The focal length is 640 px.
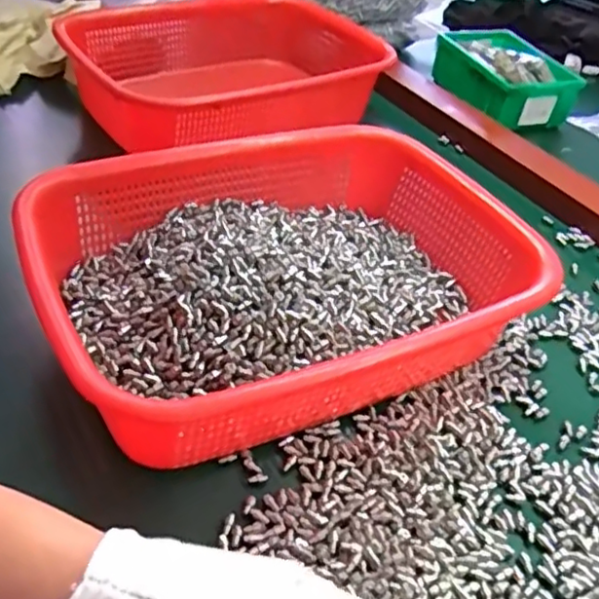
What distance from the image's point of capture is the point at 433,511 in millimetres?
319

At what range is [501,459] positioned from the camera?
0.355 m

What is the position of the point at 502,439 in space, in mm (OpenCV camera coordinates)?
(111, 77, 363)

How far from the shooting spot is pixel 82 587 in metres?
0.190

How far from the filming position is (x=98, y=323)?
0.372 m

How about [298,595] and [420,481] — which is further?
[420,481]

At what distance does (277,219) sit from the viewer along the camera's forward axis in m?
0.443

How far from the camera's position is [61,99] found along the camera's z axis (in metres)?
0.670

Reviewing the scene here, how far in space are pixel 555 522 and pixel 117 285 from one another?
0.275 meters

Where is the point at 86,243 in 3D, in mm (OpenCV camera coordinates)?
(-137, -36, 405)

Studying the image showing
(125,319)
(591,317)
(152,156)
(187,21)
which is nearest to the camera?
(125,319)

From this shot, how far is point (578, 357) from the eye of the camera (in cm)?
42.7

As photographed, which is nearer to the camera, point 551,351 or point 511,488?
point 511,488

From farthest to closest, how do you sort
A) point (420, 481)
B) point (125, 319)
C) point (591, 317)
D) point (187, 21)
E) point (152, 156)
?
point (187, 21) > point (591, 317) > point (152, 156) > point (125, 319) > point (420, 481)

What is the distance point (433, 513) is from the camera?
318 millimetres

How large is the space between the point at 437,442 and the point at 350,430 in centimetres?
4.7

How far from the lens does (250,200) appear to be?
45.9 cm

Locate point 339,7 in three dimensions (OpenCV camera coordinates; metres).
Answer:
(0.045, -0.333, 0.722)

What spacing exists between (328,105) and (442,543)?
414 millimetres

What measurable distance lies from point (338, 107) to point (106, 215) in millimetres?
290

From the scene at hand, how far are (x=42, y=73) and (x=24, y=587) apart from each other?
56.0 cm

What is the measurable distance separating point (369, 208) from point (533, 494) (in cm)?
24.5

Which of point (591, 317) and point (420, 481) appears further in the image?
point (591, 317)
